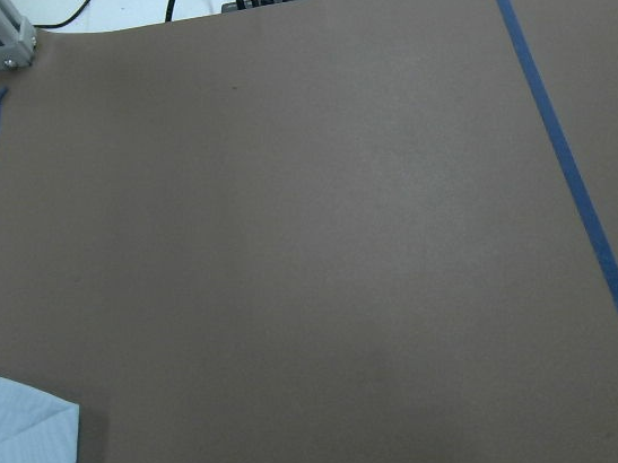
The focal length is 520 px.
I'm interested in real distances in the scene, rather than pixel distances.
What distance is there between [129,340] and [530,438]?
232mm

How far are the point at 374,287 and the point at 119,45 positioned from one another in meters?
0.284

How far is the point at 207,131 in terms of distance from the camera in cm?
37.5

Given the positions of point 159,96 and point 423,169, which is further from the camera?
point 159,96

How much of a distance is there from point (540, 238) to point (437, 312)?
8.0 centimetres

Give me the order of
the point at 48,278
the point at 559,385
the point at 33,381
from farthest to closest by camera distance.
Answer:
the point at 48,278
the point at 33,381
the point at 559,385

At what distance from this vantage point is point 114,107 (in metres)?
0.392

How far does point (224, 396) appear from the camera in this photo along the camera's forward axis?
11.73 inches

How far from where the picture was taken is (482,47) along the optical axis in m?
0.383

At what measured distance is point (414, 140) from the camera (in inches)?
14.00

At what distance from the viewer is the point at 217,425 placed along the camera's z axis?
292mm

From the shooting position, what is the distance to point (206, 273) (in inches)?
12.99

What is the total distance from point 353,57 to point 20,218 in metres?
0.263

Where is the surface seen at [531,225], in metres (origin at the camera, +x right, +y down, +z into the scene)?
(0.139, -0.004, 0.323)

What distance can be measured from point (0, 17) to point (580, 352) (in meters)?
0.440

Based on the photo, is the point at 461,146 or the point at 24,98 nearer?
the point at 461,146

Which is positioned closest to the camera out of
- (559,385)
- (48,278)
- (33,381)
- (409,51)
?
(559,385)

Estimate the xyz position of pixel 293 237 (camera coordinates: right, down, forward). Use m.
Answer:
(-0.010, 0.004, 0.334)

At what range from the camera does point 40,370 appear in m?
0.316

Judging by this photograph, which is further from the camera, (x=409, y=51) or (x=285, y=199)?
(x=409, y=51)

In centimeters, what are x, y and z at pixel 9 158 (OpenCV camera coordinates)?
(-21.7, -5.3, 38.2)

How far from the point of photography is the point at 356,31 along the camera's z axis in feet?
1.317

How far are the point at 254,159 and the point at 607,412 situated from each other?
0.258m
